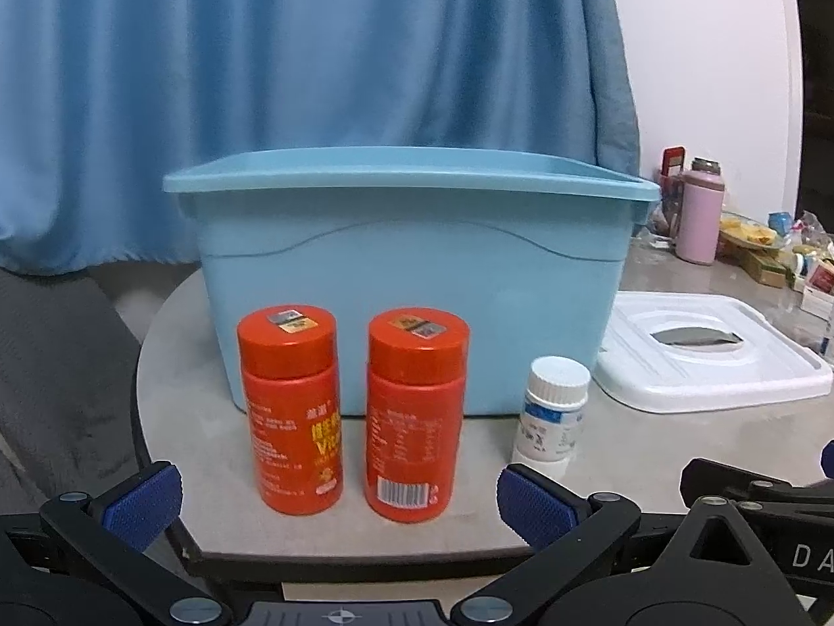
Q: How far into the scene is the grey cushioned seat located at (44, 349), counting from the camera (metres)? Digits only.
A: 0.754
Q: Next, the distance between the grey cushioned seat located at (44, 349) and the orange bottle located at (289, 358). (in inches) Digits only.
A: 28.8
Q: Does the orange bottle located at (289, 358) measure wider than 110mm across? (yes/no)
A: No.
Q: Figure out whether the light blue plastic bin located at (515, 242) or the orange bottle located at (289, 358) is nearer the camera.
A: orange bottle
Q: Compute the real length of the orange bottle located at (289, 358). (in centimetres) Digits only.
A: 11.5
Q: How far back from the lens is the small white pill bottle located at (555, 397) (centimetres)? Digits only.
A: 25.7
